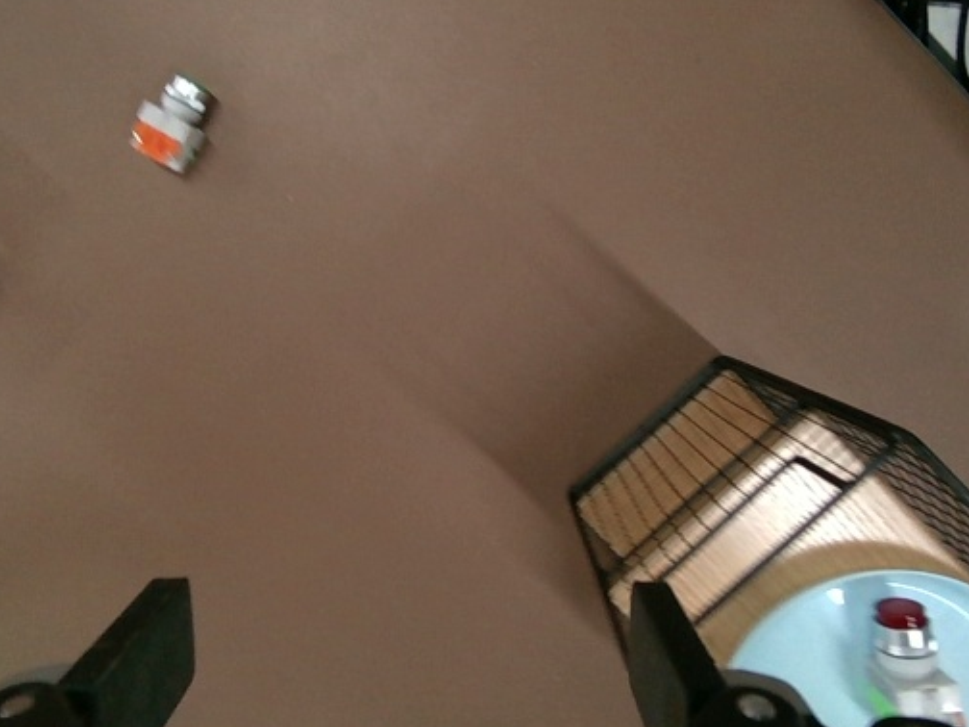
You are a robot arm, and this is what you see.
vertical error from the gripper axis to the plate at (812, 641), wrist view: 12.4 cm down.
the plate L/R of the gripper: Right.
